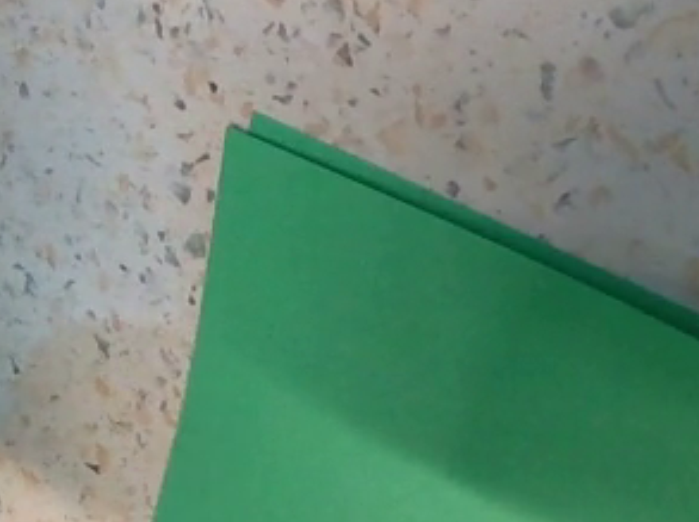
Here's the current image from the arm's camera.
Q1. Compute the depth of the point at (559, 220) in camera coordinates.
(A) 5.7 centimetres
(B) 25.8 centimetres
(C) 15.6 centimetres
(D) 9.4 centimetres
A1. D

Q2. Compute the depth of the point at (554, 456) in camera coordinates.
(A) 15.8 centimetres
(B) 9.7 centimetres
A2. B

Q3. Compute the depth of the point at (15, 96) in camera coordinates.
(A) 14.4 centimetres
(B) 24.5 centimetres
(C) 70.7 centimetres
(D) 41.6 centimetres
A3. A

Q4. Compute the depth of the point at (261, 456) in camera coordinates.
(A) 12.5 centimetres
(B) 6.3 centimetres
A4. A

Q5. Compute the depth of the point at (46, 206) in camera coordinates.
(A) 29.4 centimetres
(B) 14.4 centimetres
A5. B

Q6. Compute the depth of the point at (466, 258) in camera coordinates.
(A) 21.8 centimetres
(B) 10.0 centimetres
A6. B

